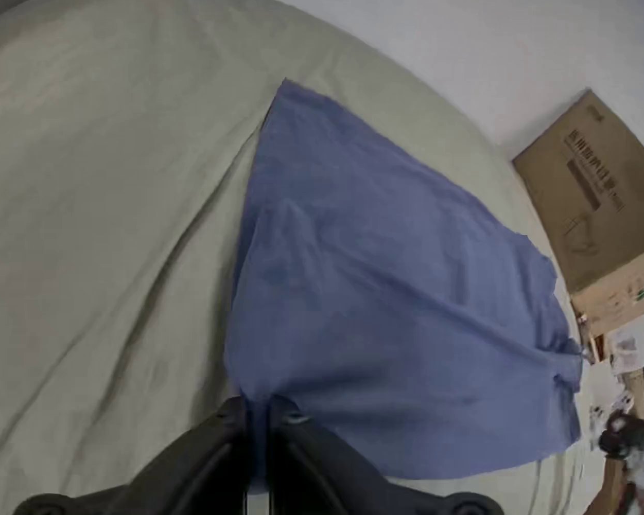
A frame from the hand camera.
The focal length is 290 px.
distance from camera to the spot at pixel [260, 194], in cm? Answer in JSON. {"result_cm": 20.2}
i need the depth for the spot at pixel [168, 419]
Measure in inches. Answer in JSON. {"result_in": 4.2}
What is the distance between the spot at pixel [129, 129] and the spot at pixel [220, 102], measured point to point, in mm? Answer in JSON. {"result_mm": 95}
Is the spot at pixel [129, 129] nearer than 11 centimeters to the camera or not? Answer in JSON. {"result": false}
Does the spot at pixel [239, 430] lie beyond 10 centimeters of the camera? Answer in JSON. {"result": false}
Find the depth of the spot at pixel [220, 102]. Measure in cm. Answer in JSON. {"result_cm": 23.7}
